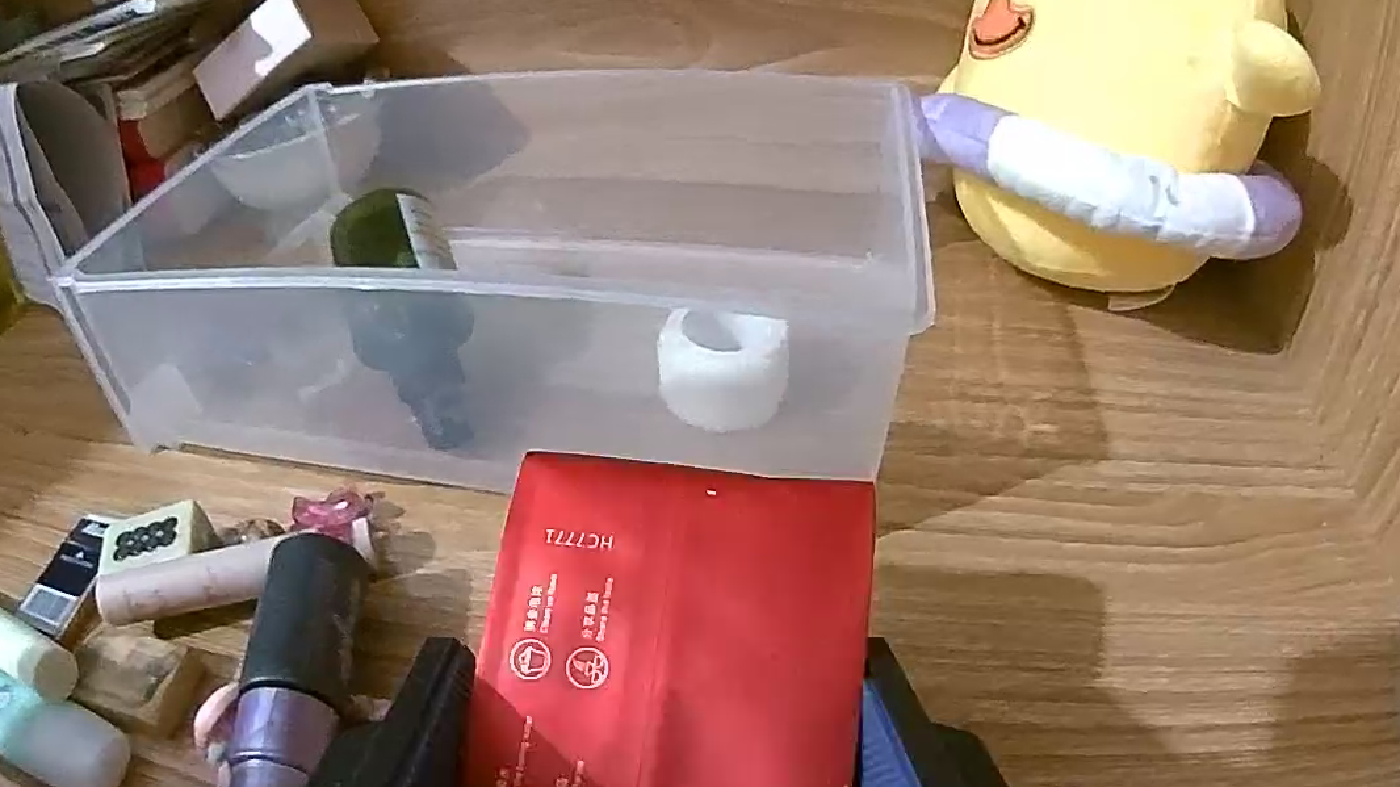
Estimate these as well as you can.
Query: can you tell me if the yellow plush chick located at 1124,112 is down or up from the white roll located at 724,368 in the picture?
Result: up
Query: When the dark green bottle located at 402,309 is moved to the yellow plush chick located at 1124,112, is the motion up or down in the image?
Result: up
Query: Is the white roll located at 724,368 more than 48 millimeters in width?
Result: nope
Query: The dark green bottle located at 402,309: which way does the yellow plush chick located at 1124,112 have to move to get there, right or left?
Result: left
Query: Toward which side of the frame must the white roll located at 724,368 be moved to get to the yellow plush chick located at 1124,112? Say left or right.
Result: right
